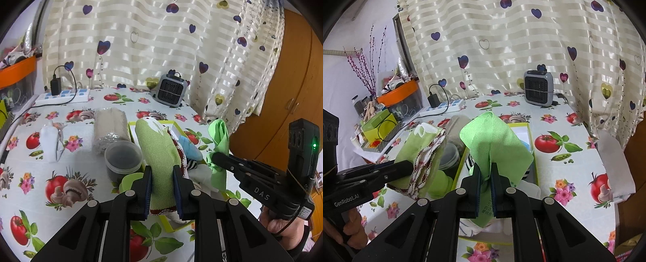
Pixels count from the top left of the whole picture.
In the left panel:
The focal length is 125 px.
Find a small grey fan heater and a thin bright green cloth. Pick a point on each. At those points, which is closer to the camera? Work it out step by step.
Small grey fan heater: pixel (172, 92), depth: about 50.2 cm
Thin bright green cloth: pixel (219, 139), depth: about 17.9 cm
Depths: 17.9 < 50.2
Closer to the camera: thin bright green cloth
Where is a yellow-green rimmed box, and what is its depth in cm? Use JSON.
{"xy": [175, 126], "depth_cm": 38.8}
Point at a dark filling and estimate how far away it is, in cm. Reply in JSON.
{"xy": [123, 159], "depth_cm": 20.7}
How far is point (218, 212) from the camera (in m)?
0.062
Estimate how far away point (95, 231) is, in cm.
4.7
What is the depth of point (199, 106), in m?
0.685
